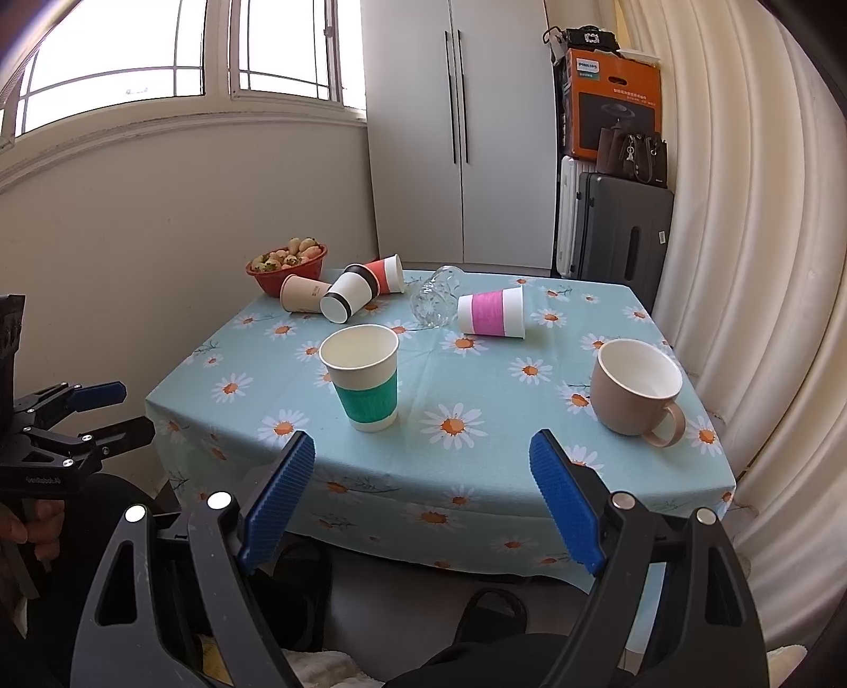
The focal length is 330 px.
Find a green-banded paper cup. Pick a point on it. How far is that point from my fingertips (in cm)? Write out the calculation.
Where the fingertips would meet: pixel (421, 441), depth: about 12.9 cm
Green-banded paper cup: pixel (371, 371), depth: about 27.6 cm
Ahead = object depth - fingertip depth = 27.6 - 12.9 = 14.7 cm
Right of the fingertips: about -4.1 cm
Down from the fingertips: about -2.0 cm
Total distance = sqrt(ahead^2 + right^2 + down^2) = sqrt(14.7^2 + (-4.1)^2 + (-2.0)^2) = 15.4 cm
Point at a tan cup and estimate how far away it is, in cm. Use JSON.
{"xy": [636, 402], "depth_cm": 24.4}
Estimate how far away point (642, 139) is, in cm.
82.3
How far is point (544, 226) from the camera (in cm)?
155.6
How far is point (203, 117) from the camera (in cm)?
55.6
